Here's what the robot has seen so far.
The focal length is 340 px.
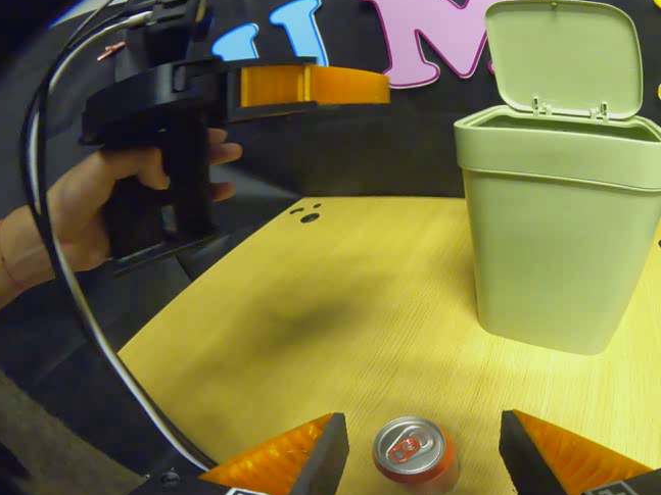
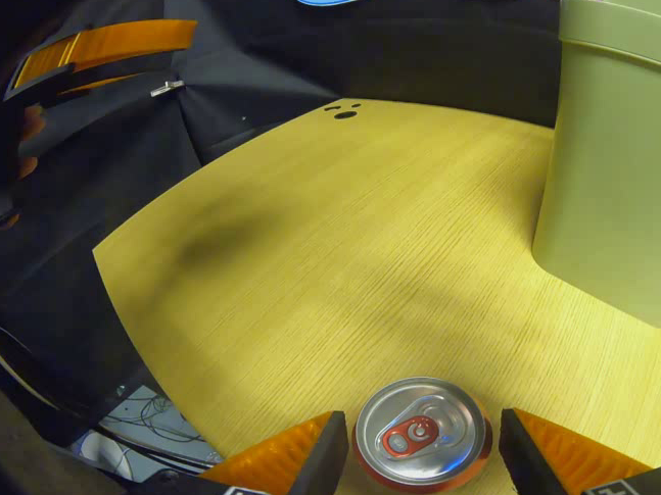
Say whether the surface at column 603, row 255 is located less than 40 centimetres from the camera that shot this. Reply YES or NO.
YES

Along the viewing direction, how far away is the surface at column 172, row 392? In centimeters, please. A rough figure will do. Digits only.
25

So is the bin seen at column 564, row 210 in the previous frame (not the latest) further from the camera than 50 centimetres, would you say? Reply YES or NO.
NO

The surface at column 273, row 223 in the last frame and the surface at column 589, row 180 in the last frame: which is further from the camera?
surface at column 273, row 223 in the last frame

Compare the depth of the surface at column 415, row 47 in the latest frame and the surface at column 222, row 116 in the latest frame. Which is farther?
surface at column 222, row 116 in the latest frame

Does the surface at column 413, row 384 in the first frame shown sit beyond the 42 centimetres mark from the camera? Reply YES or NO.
NO

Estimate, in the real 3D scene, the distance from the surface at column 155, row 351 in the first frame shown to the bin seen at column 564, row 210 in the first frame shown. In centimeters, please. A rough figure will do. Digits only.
67

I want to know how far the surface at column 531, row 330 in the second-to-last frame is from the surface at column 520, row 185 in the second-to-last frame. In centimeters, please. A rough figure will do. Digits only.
19

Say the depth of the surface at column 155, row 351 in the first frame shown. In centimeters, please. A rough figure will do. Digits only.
53

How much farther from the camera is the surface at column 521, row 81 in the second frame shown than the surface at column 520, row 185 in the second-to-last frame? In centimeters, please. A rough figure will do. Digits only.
22

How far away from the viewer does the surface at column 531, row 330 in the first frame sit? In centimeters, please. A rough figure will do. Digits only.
30

